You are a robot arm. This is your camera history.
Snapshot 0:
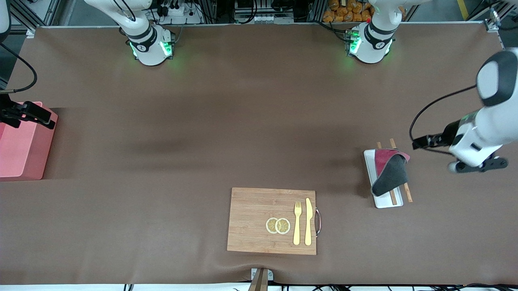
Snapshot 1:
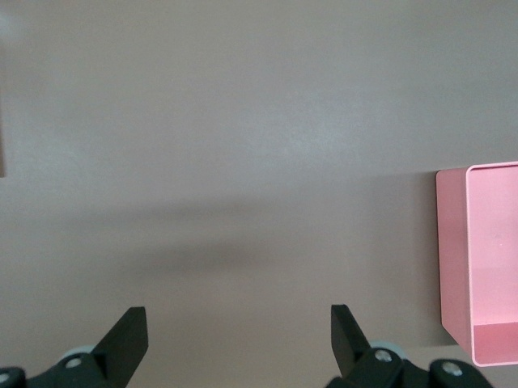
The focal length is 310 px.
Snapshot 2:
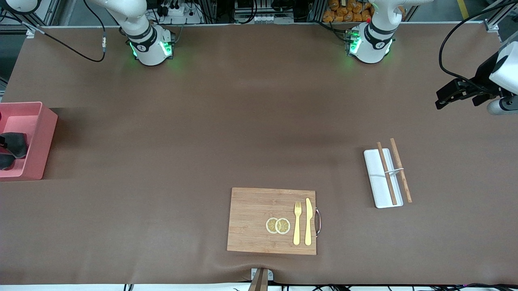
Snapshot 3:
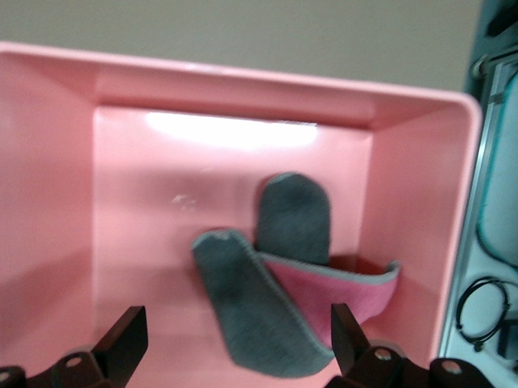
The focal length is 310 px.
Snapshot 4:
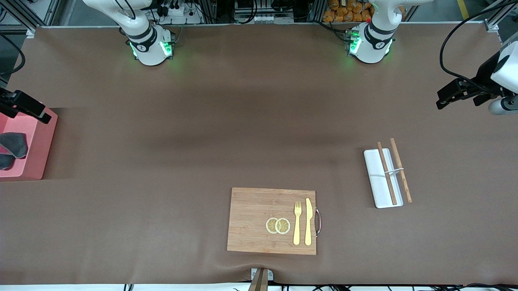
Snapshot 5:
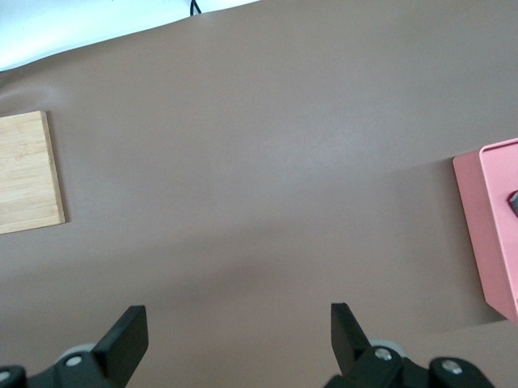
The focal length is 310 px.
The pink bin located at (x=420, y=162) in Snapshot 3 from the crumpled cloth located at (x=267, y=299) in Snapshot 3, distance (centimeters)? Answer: About 14.9 centimetres
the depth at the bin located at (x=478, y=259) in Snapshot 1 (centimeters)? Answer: About 57.7 centimetres
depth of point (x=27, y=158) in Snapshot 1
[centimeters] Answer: About 57.1 centimetres
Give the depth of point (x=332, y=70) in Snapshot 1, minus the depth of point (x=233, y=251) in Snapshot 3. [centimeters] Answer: 30.3 centimetres
